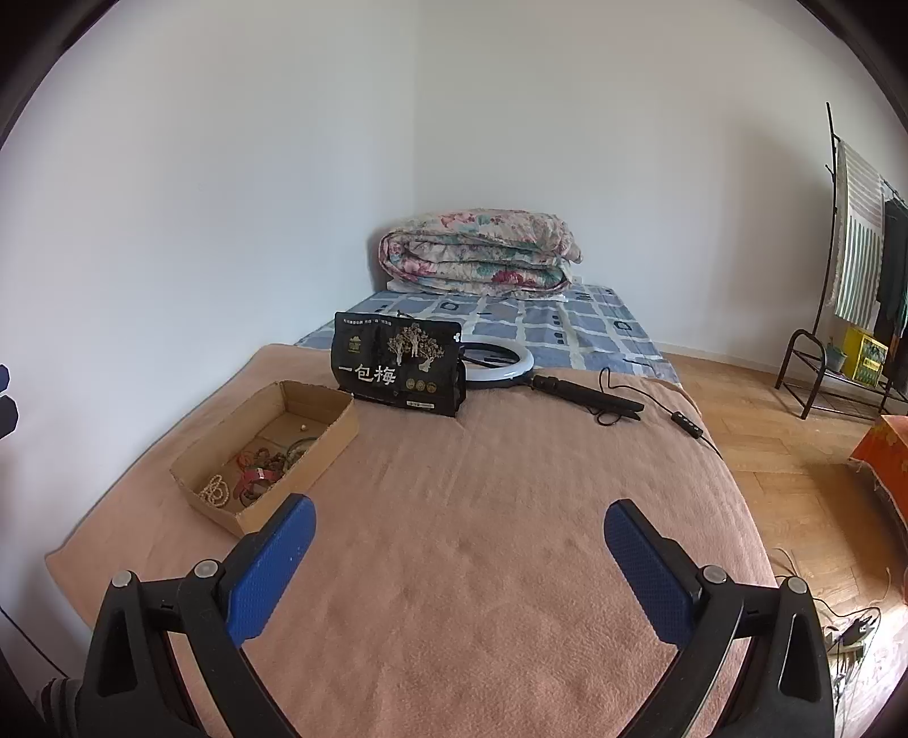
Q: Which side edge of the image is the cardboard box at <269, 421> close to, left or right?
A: left
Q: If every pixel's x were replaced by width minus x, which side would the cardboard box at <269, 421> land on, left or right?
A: right
